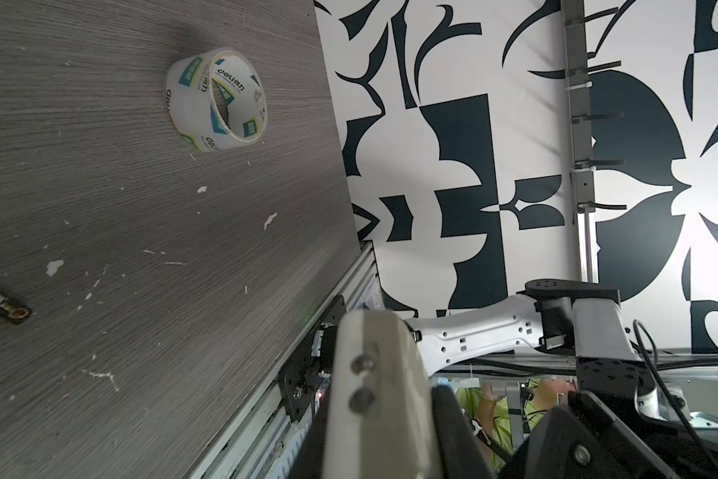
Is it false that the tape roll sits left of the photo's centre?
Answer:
no
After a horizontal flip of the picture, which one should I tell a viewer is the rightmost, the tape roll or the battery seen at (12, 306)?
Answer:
the battery
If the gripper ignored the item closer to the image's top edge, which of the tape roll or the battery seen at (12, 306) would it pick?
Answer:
the battery
